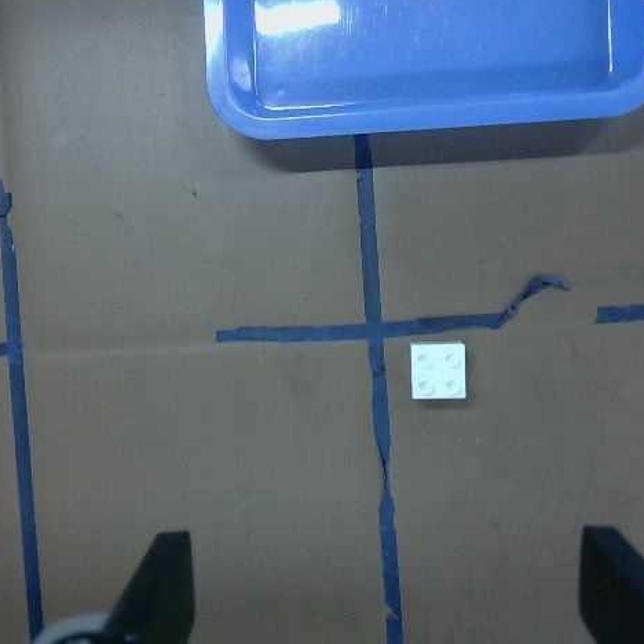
- If the camera swivels sideways, in which direction, right or left, does the block located at 438,362 get centred before it is lost? Answer in JSON.
- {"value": "right"}
- If I draw an arrow from the gripper to the block located at 438,362, does it point right or left? Answer in JSON.
- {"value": "right"}
